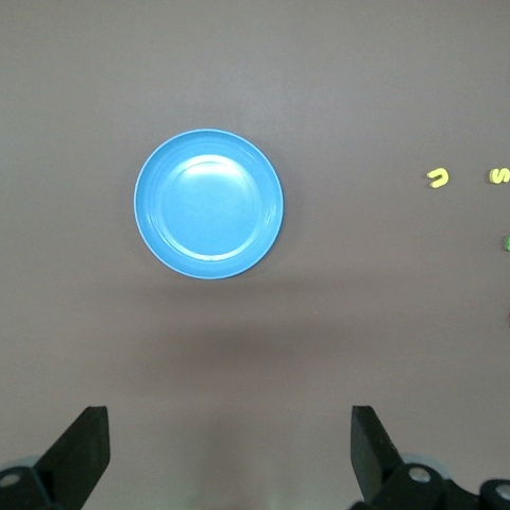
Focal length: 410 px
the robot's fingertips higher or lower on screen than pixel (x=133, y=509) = Higher.
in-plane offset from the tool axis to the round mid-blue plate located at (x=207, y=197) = Left 5.8 centimeters; up 11.2 centimeters.
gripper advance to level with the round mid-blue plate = 41.0 centimeters.
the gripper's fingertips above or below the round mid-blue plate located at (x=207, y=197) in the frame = Below.
